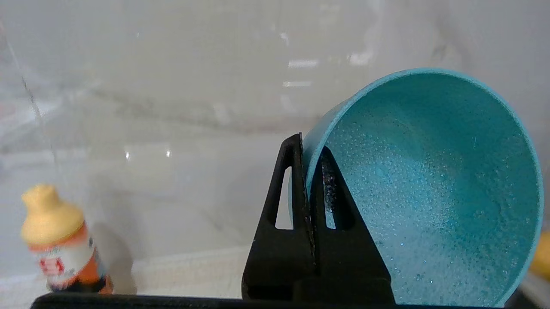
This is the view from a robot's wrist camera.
[request] Which object lies further away from the lens, the spot at (420, 128) or the spot at (260, 119)?
[reply] The spot at (260, 119).
[request] Estimate the camera's range to the wet bowl located at (429, 193).
[reply] 17.4cm.
[request] How far from the camera would you say the spot at (18, 55) is?
[reply] 33.6cm.
[request] From the camera, how far is the spot at (16, 201)?
[reply] 40.0cm.
[request] Check which of the spot at (25, 254) and the spot at (415, 250) is farther from the camera.
[reply] The spot at (25, 254).
